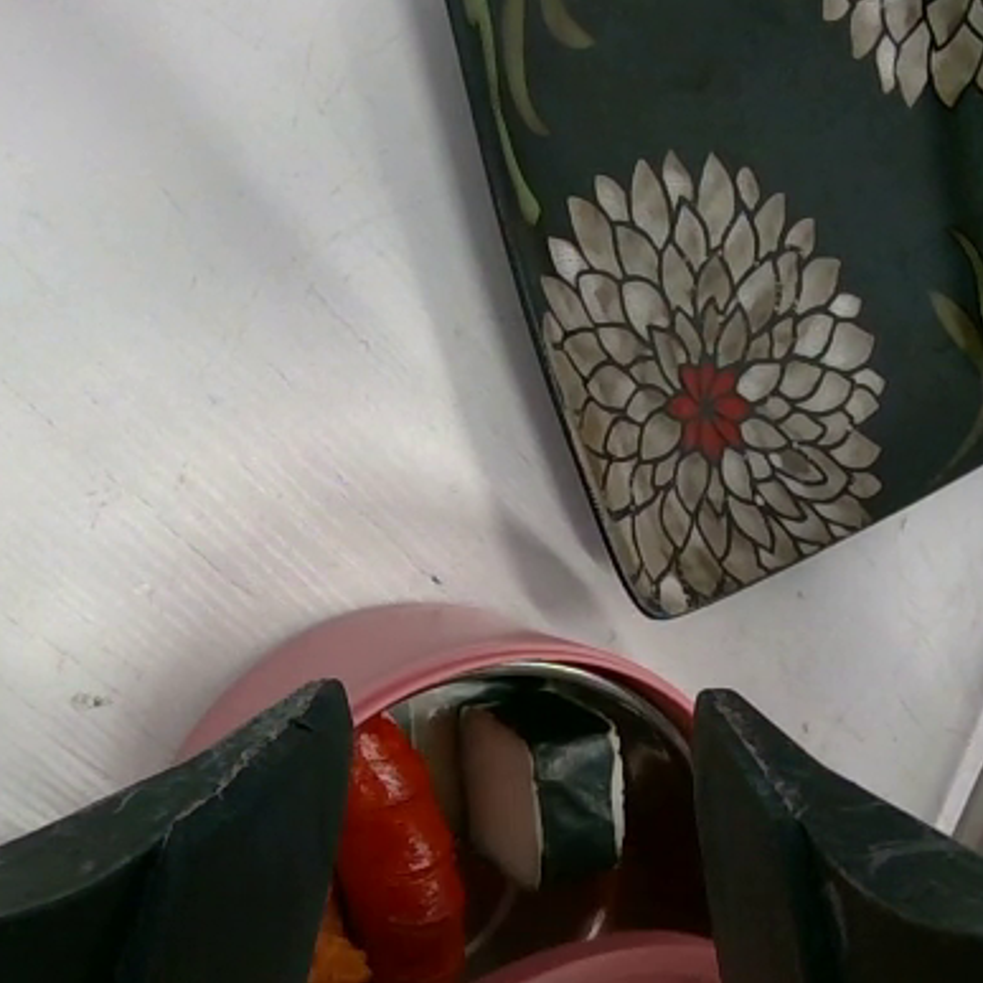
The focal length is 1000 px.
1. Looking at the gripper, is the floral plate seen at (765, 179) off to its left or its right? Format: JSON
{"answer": "right"}
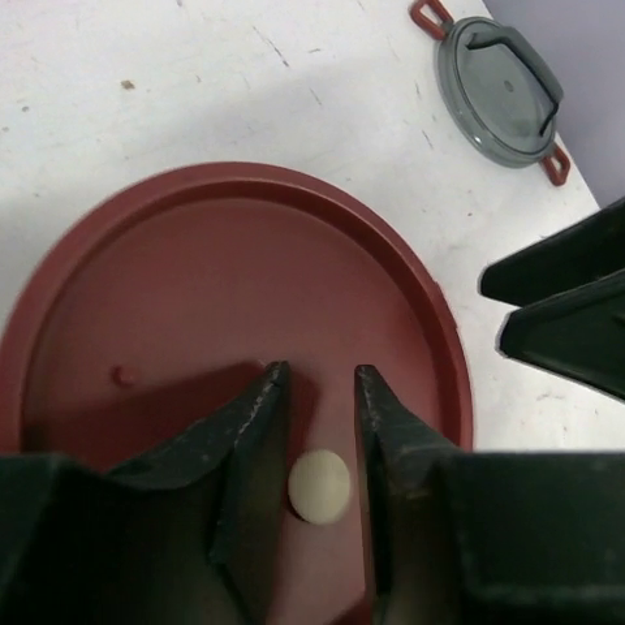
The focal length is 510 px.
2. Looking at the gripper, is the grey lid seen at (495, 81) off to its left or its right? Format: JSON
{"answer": "right"}
